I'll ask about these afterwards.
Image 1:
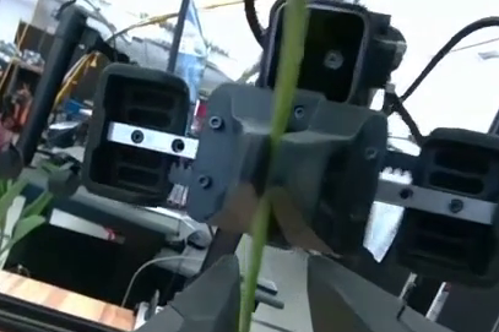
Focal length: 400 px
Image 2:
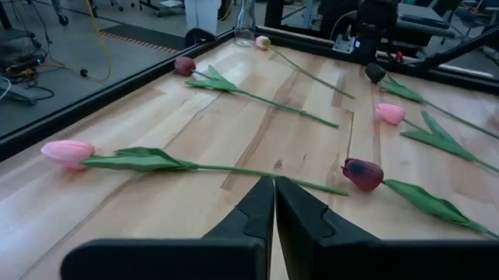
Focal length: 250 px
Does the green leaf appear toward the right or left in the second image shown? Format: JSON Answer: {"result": "right"}
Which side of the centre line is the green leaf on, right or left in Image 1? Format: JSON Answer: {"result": "left"}
